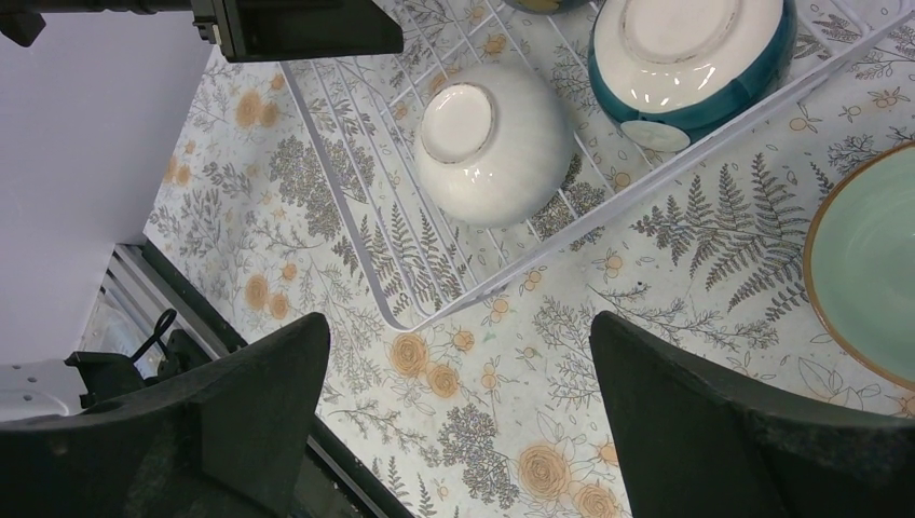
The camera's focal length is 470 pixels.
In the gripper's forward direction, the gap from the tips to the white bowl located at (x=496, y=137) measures 17 cm.
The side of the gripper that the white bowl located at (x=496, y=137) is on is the right.
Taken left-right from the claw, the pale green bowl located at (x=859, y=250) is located 23 cm right.
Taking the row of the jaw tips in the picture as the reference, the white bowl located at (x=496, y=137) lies above it.
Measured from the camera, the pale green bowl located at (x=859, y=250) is 27 cm away.
